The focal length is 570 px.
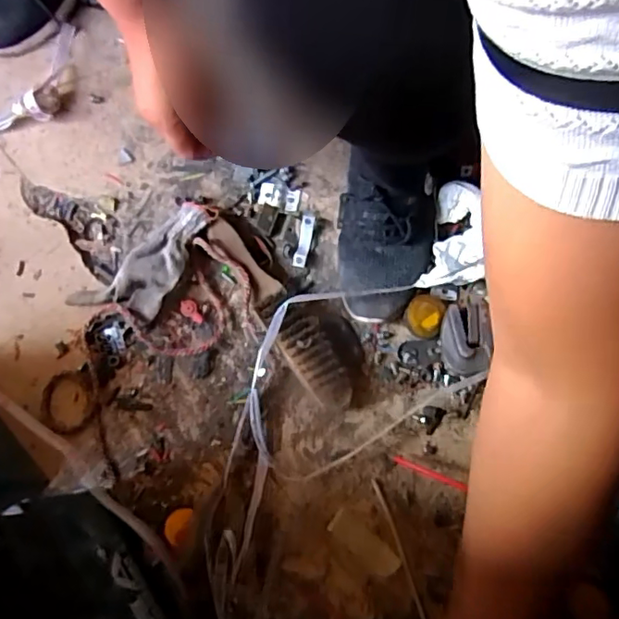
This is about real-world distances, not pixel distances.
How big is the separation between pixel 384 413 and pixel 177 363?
0.712ft

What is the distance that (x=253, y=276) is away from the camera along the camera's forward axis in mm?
580

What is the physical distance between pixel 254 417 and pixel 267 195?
0.809 ft

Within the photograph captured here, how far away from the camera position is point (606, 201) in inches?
7.45

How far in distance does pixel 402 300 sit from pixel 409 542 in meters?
0.232

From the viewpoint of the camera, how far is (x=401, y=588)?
521 millimetres

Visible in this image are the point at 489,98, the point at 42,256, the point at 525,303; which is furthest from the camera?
the point at 42,256

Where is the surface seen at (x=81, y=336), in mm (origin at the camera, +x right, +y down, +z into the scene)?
(-236, 28, 593)

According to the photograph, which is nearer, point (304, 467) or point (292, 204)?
point (304, 467)

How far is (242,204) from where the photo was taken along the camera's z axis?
2.075 feet

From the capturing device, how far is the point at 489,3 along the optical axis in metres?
0.173

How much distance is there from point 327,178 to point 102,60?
0.318 metres

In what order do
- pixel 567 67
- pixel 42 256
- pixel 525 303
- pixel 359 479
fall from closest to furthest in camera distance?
pixel 567 67
pixel 525 303
pixel 359 479
pixel 42 256

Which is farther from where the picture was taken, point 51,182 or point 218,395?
point 51,182

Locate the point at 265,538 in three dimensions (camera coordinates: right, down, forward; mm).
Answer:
(-42, 219, 541)

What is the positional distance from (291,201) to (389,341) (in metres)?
0.189

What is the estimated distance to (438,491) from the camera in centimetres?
54.7

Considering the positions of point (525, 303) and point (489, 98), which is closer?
point (489, 98)

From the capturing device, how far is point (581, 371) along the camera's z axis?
24.6 cm

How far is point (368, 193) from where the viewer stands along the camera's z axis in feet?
1.795

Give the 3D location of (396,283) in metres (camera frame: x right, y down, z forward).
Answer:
(0.087, -0.026, 0.567)

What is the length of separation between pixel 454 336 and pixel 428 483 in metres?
0.145

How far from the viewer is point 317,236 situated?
24.51 inches
